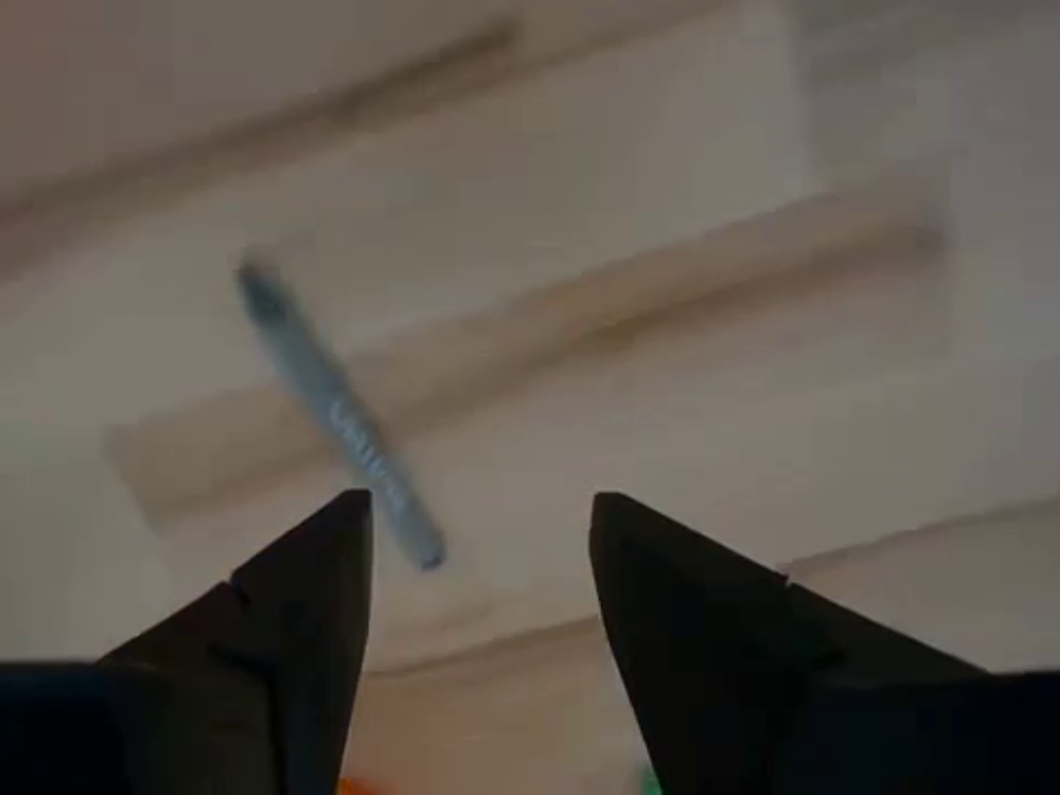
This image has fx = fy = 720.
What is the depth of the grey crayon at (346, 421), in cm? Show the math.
True span ≈ 9.1 cm
Edge pixels: (241, 266), (442, 562)
Span in the image = √((442 - 241)² + (562 - 266)²) = 358 px
Distance from the camera = focal length × true span / span in the image = 720 × 9.1 / 358 = 18.3 cm
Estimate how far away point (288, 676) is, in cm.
6.2
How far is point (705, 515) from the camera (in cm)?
18.4
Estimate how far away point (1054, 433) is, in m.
0.17
